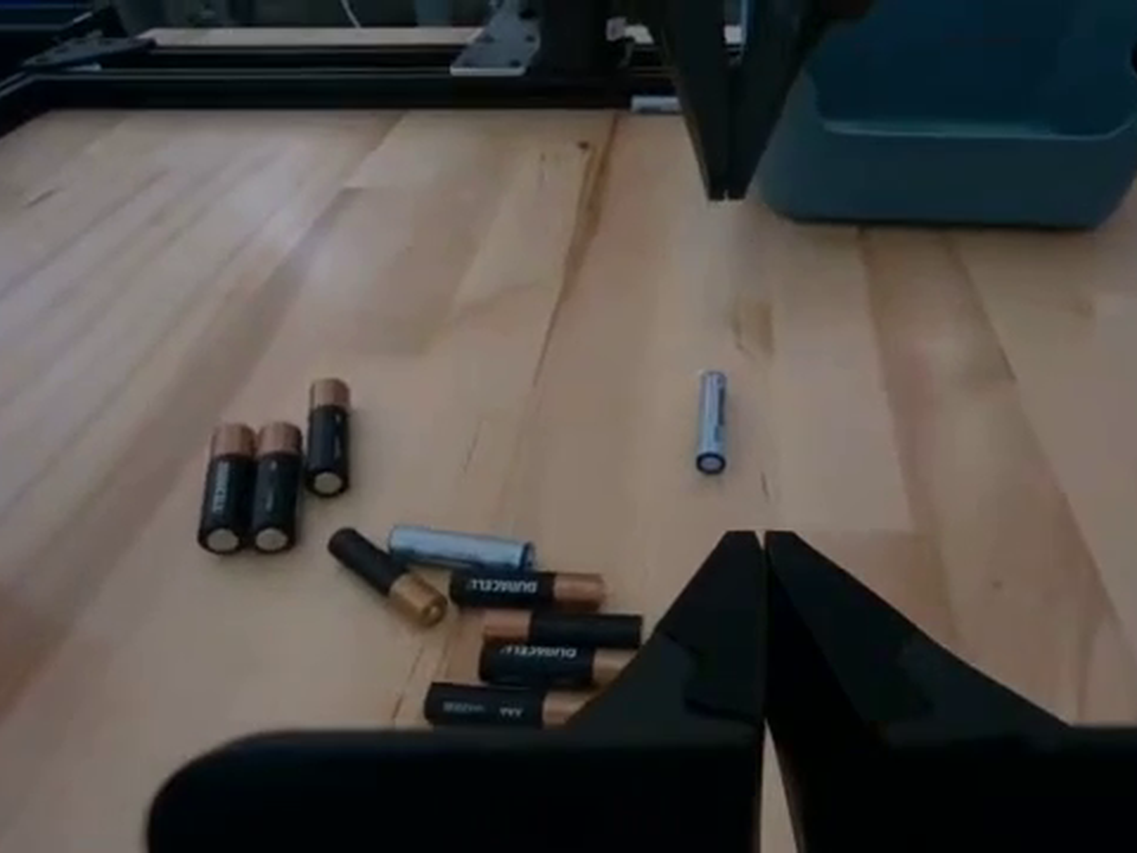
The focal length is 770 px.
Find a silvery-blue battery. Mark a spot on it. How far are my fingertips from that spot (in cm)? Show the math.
Where the fingertips would meet: at (756, 567), depth ~ 11.0 cm
Silvery-blue battery: at (446, 548), depth ~ 22.3 cm
Forward = object depth - fingertip depth = 22.3 - 11.0 = 11.3 cm
Right of the fingertips ~ -8.0 cm
Down from the fingertips ~ 1.4 cm
Straight-line distance = sqrt(forward**2 + right**2 + down**2) = sqrt(11.3**2 + (-8.0)**2 + 1.4**2) = 13.9 cm
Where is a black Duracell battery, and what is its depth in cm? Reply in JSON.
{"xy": [230, 463], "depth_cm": 24.3}
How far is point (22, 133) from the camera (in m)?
0.479
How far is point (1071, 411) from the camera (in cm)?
27.9
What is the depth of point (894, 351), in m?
0.306
